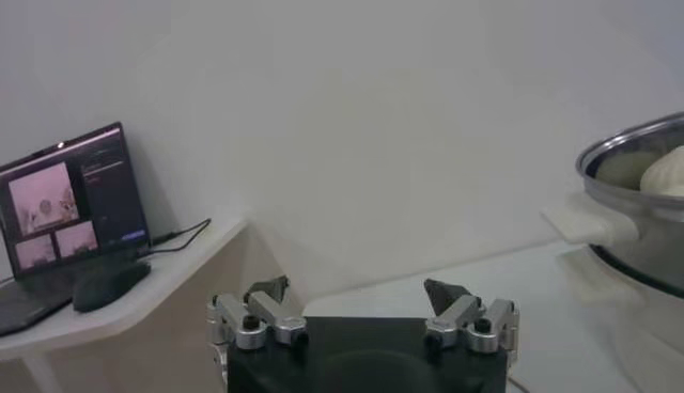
Query: Which one is more distant from the lens: the spot at pixel [587, 224] or the laptop located at [72, 202]?
Result: The laptop located at [72, 202]
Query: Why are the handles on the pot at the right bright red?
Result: They're white, not red.
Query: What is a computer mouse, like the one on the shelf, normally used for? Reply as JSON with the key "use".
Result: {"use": "moving the pointer and clicking on a computer"}
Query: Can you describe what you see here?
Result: Your open gripper faces a plain pale wall, with a laptop and mouse on a white shelf to the left and a metal pot with something pale inside on a white surface to the right.
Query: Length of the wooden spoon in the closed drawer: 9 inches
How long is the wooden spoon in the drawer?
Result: The wooden spoon is 9 inches long.
